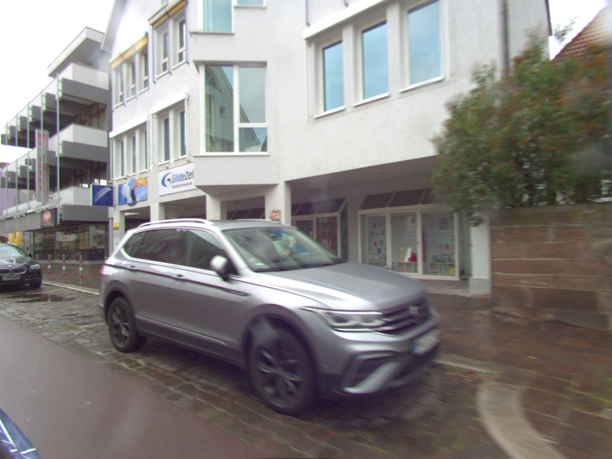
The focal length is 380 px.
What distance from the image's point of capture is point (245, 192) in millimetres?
12052

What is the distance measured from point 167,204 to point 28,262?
5179 mm

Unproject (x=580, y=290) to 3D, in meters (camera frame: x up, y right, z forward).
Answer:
(-0.81, 3.77, 5.31)

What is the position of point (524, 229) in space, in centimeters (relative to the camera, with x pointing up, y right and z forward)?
(1, 326, 576)

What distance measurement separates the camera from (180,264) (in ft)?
13.6

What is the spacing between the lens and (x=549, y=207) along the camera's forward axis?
6.76m

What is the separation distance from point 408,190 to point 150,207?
1071cm

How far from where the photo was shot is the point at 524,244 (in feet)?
18.8

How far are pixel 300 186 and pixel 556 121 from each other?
7481 mm

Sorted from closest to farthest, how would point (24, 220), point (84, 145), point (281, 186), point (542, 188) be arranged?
point (542, 188), point (281, 186), point (84, 145), point (24, 220)

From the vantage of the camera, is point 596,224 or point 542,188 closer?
point 596,224

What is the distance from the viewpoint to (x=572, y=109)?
4803 millimetres

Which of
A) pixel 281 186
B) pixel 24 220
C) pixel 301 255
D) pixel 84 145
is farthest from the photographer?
pixel 24 220

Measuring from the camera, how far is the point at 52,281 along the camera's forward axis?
14226 millimetres

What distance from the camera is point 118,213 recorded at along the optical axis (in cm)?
1863

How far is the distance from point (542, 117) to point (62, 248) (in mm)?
32376

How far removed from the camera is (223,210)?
13006 mm

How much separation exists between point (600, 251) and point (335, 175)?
6068 millimetres

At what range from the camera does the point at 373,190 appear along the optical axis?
479 inches

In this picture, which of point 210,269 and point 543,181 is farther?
point 543,181

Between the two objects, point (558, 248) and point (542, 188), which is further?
point (542, 188)

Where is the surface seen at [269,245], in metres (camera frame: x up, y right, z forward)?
(-0.22, -0.51, 5.29)

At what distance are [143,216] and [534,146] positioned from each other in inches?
788
